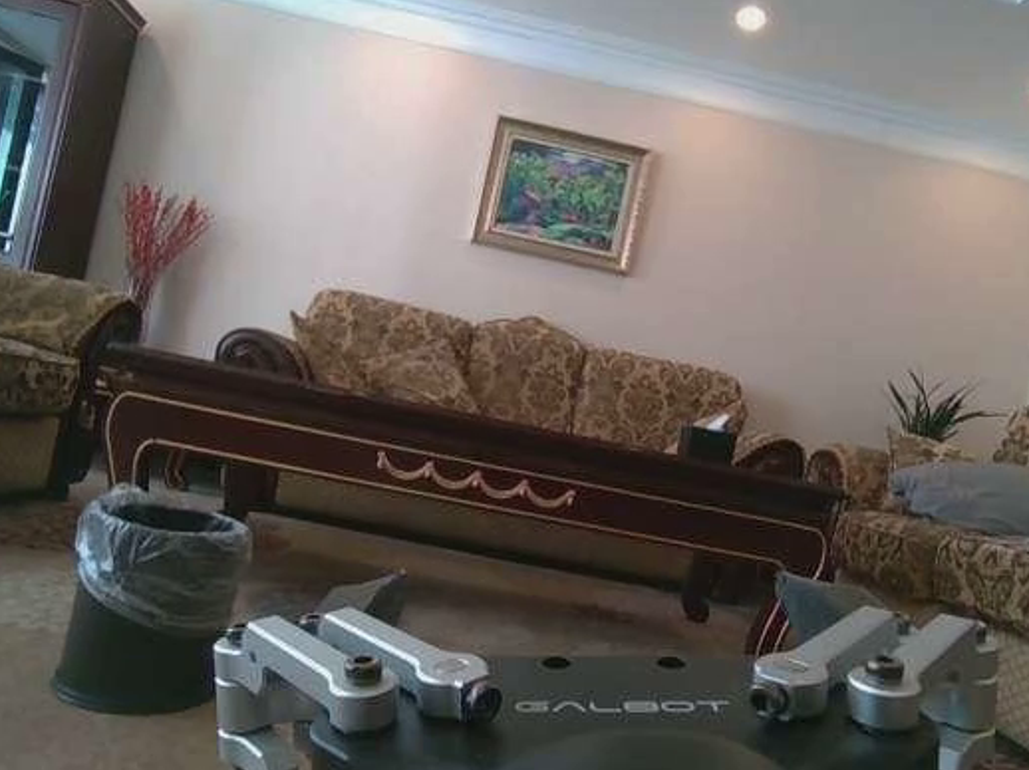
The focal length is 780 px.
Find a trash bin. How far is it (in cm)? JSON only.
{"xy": [157, 564], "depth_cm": 107.9}
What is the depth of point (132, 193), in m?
3.533
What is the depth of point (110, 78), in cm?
362.4
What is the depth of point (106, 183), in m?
3.756
